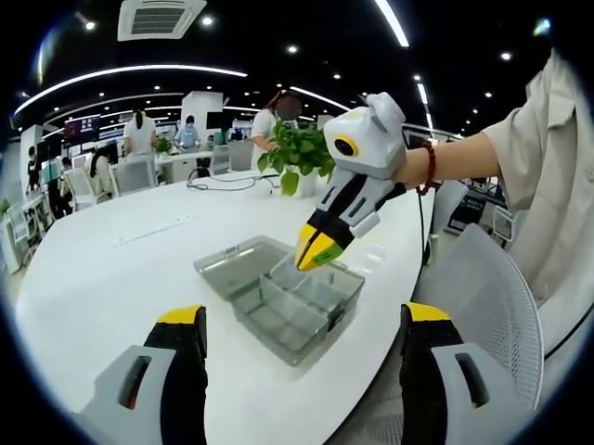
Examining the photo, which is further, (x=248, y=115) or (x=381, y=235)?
(x=248, y=115)

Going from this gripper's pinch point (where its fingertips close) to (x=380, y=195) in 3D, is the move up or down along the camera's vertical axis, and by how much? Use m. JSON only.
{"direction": "up", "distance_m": 0.084}

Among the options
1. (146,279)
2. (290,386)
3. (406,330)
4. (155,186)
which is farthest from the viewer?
(155,186)

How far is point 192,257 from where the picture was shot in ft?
1.16

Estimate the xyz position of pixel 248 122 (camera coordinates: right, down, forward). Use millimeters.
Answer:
(-1671, -3077, 5394)

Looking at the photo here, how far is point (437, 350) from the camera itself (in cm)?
5.9

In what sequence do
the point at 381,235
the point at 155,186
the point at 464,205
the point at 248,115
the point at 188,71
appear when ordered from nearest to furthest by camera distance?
the point at 381,235
the point at 155,186
the point at 464,205
the point at 188,71
the point at 248,115

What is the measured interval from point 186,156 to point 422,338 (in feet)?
9.99

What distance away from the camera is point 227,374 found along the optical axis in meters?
0.16

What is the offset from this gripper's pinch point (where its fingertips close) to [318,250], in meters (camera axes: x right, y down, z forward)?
(0.013, -0.030, 0.075)

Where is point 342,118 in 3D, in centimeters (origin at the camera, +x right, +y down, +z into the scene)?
(3.9, -10.1, 17.1)

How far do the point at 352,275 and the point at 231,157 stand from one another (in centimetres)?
236.0

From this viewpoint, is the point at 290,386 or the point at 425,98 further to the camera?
the point at 425,98

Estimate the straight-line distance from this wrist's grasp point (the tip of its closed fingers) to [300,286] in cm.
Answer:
18.0

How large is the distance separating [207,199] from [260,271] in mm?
521

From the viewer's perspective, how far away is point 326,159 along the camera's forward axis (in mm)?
706

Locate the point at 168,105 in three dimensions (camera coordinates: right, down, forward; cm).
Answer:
(-404.6, -352.7, 410.9)

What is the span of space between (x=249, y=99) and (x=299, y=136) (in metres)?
5.72

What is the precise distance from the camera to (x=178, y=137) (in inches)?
119.20

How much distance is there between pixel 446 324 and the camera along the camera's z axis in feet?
0.25

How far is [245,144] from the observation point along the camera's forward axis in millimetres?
2258

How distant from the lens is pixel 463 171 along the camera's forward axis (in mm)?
191

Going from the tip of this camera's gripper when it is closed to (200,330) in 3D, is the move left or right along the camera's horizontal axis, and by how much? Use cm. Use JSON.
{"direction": "left", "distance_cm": 5.6}

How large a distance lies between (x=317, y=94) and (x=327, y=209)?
19.512ft

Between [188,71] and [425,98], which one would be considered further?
[425,98]

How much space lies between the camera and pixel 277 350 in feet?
0.62

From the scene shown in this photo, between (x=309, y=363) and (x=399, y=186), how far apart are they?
232mm
